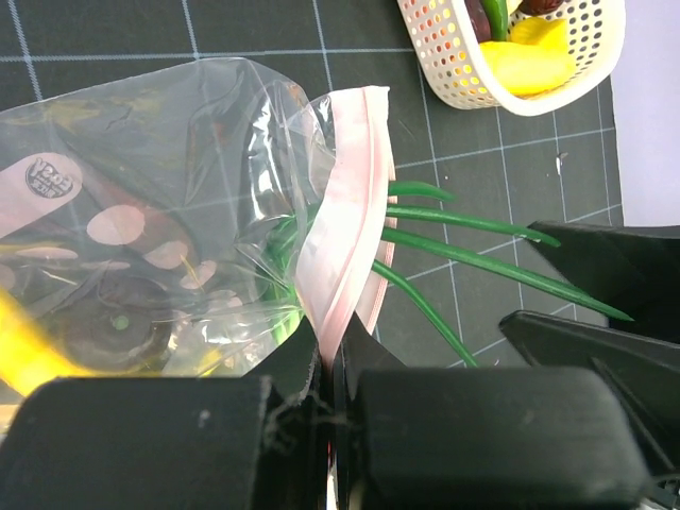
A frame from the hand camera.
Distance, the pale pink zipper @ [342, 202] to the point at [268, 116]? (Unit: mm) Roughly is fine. Approx. 219 mm.
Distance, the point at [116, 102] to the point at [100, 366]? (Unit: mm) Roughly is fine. Approx. 176 mm.
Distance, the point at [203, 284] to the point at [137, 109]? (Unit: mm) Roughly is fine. Approx. 128 mm.
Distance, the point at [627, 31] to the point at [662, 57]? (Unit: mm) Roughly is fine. Approx. 62 mm.
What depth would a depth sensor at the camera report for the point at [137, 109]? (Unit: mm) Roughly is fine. Approx. 285 mm.
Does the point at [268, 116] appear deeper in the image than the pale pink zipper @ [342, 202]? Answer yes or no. Yes.
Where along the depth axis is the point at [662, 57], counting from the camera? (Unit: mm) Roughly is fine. Approx. 562 mm.
